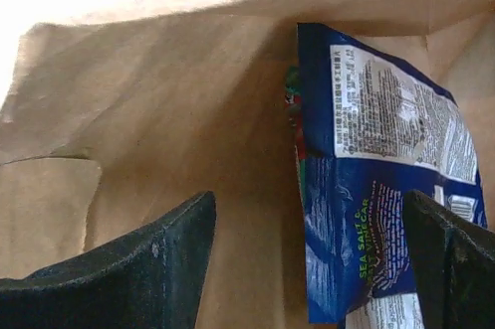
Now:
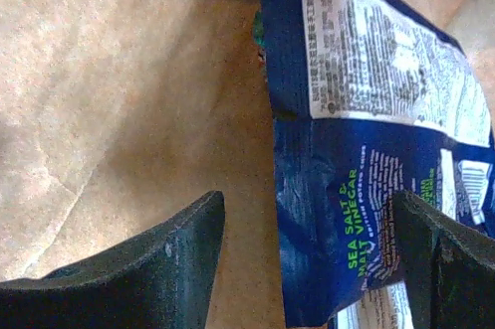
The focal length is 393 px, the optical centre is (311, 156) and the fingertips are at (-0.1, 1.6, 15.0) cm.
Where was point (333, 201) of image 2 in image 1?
[349, 223]
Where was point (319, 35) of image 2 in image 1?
[343, 92]
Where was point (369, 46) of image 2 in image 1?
[381, 101]
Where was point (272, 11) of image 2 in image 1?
[307, 71]
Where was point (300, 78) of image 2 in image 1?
[328, 125]
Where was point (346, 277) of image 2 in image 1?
[357, 285]
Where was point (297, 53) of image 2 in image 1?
[326, 105]
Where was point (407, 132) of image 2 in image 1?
[408, 171]
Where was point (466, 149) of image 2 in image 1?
[455, 185]
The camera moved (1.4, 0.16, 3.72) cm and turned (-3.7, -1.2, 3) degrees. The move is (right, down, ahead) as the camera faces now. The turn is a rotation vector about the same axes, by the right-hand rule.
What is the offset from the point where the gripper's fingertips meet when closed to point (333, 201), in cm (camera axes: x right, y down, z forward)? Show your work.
In image 1: (349, 223)
Lens distortion: small
Corrected for the turn = (349, 223) rotated by (3.7, 1.2, -3) degrees = (360, 195)
Parallax in x = 360 - 333 = 27 px
Pixels from centre = 360 - 311 = 49 px
Depth = (focal length · move right - pixels from centre · move ahead) / parallax = (393 · 1.4 - 49 · 3.72) / 27 = (550.2 - 182.28) / 27 = 367.92 / 27 = 13.6 cm
Right of the camera = (x - centre x) · depth / focal length = (333 - 311) · 13.6 / 393 = 0.8 cm
Down from the camera = (y - centre y) · depth / focal length = (201 - 156) · 13.6 / 393 = 1.6 cm
Offset = (right, down, depth) - fingertips = (0.8, 1.6, 13.6) - (-0.1, 1.6, 15.0) = (0.9, 0.0, -1.4) cm
Between the fingers? maybe
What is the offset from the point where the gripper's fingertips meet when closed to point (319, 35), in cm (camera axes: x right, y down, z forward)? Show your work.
In image 1: (343, 92)
Lens distortion: small
Corrected for the turn = (343, 92) rotated by (3.7, 1.2, -3) degrees = (348, 64)
Parallax in x = 348 - 319 = 29 px
Pixels from centre = 348 - 311 = 37 px
Depth = (focal length · move right - pixels from centre · move ahead) / parallax = (393 · 1.4 - 37 · 3.72) / 29 = (550.2 - 137.64) / 29 = 412.56 / 29 = 14.2 cm
Right of the camera = (x - centre x) · depth / focal length = (319 - 311) · 14.2 / 393 = 0.3 cm
Down from the camera = (y - centre y) · depth / focal length = (35 - 156) · 14.2 / 393 = -4.4 cm
Offset = (right, down, depth) - fingertips = (0.3, -4.4, 14.2) - (-0.1, 1.6, 15.0) = (0.4, -6.0, -0.8) cm
Between the fingers? no
